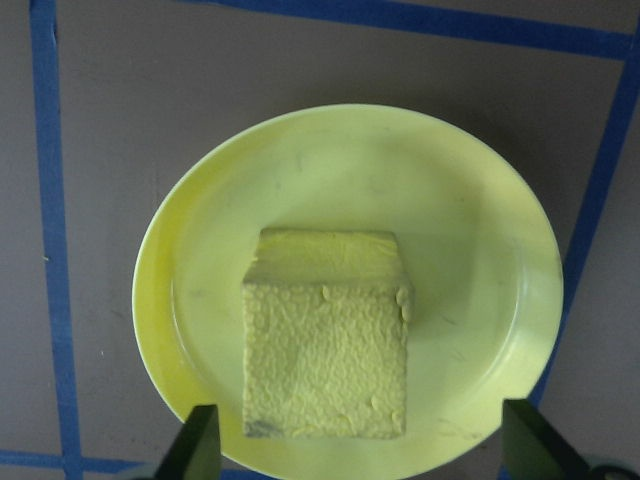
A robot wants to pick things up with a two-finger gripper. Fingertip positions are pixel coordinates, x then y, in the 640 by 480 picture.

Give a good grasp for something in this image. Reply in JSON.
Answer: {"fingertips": [[225, 321], [423, 328]]}

